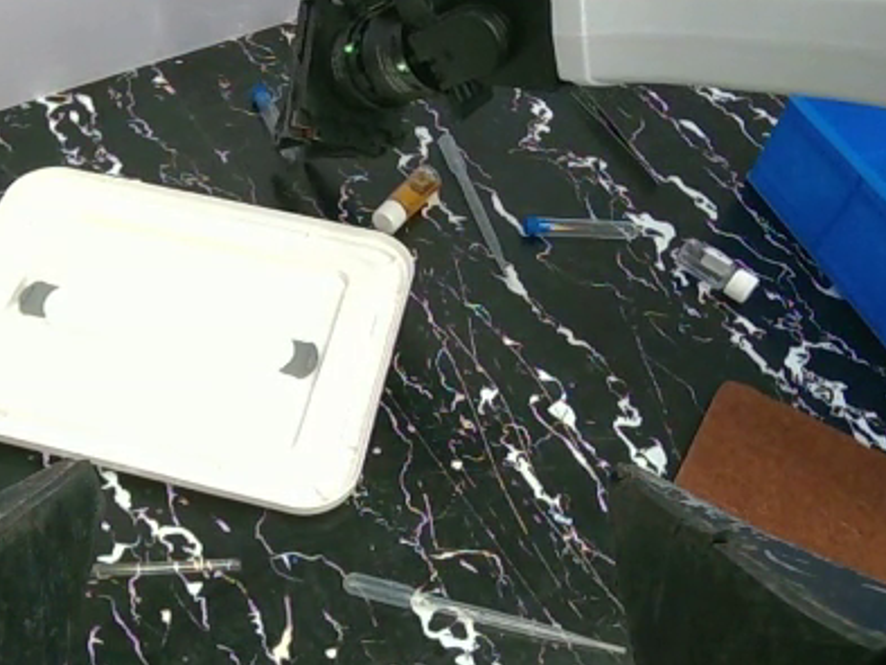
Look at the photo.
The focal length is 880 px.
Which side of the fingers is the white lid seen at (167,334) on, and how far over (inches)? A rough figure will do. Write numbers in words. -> Left five inches
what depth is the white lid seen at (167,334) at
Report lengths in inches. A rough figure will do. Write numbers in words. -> Twenty-two inches
